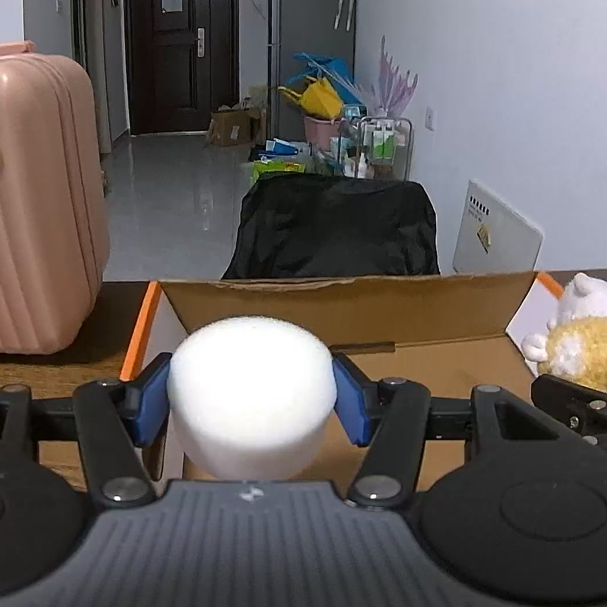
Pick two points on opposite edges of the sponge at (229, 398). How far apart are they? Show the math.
Actual size ≈ 5.0 cm
Edges: (168, 398), (336, 398)
Size in the image = 336 - 168 = 168 px
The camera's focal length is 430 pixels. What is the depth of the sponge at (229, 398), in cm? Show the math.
Distance from the camera = focal length × actual size / size in the image = 430 × 5.0 / 168 = 12.8 cm
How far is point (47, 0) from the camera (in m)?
2.198
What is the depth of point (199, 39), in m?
4.020
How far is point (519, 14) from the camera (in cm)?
89.9
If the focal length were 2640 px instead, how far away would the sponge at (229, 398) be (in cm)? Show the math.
Distance from the camera = focal length × actual size / size in the image = 2640 × 5.0 / 168 = 78.6 cm
